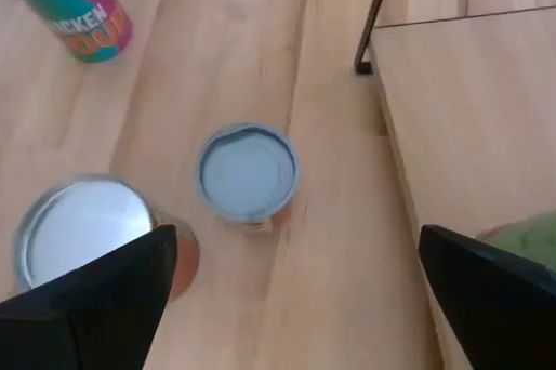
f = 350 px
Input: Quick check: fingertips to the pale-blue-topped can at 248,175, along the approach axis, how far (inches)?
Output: Approximately 4 in
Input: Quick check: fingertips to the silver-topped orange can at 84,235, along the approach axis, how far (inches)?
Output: Approximately 2 in
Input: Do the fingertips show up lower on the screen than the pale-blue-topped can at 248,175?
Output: Yes
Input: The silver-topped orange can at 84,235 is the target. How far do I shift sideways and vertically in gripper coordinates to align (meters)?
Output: Left: 0.10 m; down: 0.03 m
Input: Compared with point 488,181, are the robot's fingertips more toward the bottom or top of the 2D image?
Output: Bottom
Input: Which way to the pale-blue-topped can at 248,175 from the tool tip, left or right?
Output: Left
